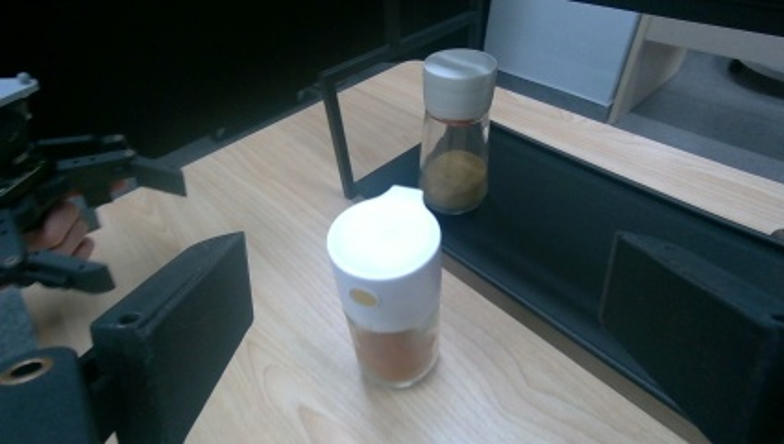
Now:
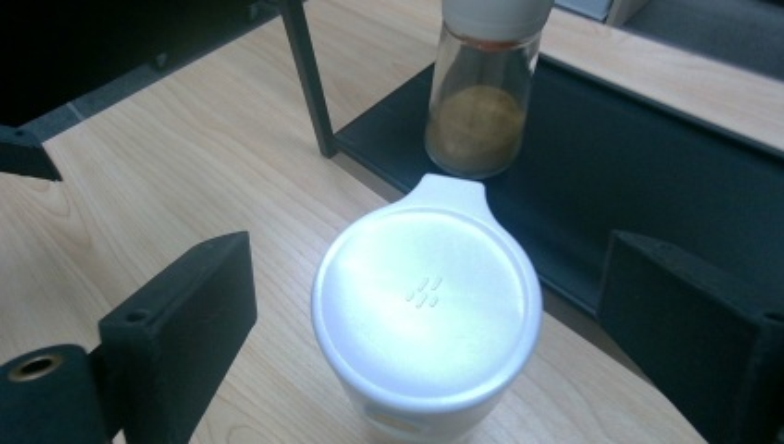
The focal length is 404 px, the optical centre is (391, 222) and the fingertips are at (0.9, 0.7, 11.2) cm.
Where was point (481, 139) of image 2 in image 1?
[455, 185]
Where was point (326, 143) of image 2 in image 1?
[348, 188]
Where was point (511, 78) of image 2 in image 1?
[473, 144]
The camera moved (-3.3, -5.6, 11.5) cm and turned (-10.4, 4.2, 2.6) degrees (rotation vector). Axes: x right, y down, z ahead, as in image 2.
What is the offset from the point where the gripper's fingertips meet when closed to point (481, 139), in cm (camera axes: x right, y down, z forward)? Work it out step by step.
Match in image 1: (455, 185)
Lens distortion: small
With the camera's turn undone = (455, 185) rotated by (10.4, -4.2, -2.6) degrees = (423, 107)
Shift in x = 423 - 481 = -58 px
Pixels from centre = 423 - 391 = 32 px
Depth = (focal length × move right - pixels from centre × move ahead) / shift = (404 × (-3.3) - 32 × 11.5) / (-58) = (-1333.2 - 368) / (-58) = -1701.2 / (-58) = 29.3 cm
Right of the camera = (x - centre x) × depth / focal length = (481 - 391) × 29.3 / 404 = 6.5 cm
Down from the camera = (y - centre y) × depth / focal length = (139 - 222) × 29.3 / 404 = -6.0 cm
From the fingertips = (right, down, depth) - fingertips = (6.5, -6.0, 29.3) - (0.9, 0.7, 11.2) = (5.6, -6.7, 18.1) cm
Between the fingers? no
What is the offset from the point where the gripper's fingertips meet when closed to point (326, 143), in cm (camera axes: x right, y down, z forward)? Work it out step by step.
Match in image 1: (348, 188)
Lens distortion: small
With the camera's turn undone = (348, 188) rotated by (10.4, -4.2, -2.6) degrees = (313, 114)
Shift in y = 114 - 143 = -29 px
Pixels from centre = 114 - 222 = -108 px
Depth = (focal length × move down - pixels from centre × move ahead) / shift = (404 × (-5.6) - (-108) × 11.5) / (-29) = (-2262.4 - (-1242)) / (-29) = -1020.4 / (-29) = 35.2 cm
Right of the camera = (x - centre x) × depth / focal length = (326 - 391) × 35.2 / 404 = -5.7 cm
Down from the camera = (y - centre y) × depth / focal length = (143 - 222) × 35.2 / 404 = -6.9 cm
From the fingertips = (right, down, depth) - fingertips = (-5.7, -6.9, 35.2) - (0.9, 0.7, 11.2) = (-6.6, -7.6, 24.0) cm
Between the fingers? no
